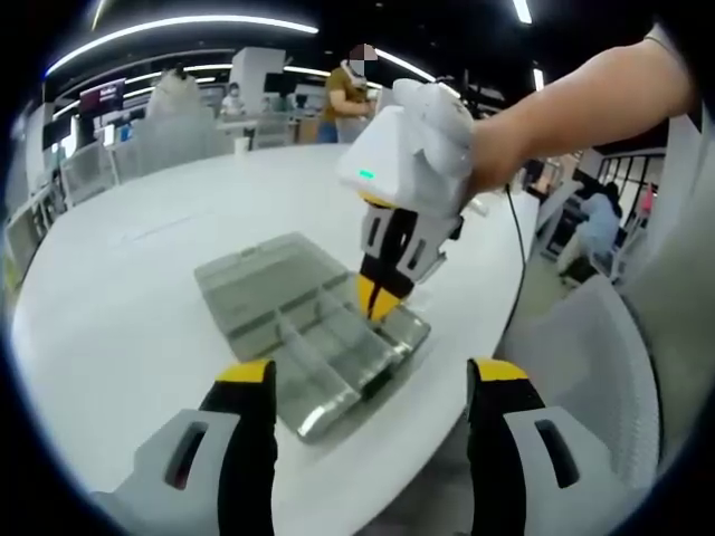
**Question:** Which of the spot at (410,94) and the small green LED at pixel (366,174) is the camera farther from?
**Answer:** small green LED at pixel (366,174)

**Question:** distance camera the spot at (467,163)
Give it in centimeters.
**Answer:** 10.2

**Question:** Camera distance of the spot at (270,75) (centimeters)?
**Answer:** 271.5

**Question:** The spot at (550,235) — depth (centimeters)?
**Answer:** 238.8

**Question:** how far between the spot at (550,235) and the small green LED at pixel (366,174)
Give it in centimeters.
**Answer:** 327.6

**Question:** Please verify whether the lens is less than 30 cm from the spot at (283,402).
**Answer:** yes

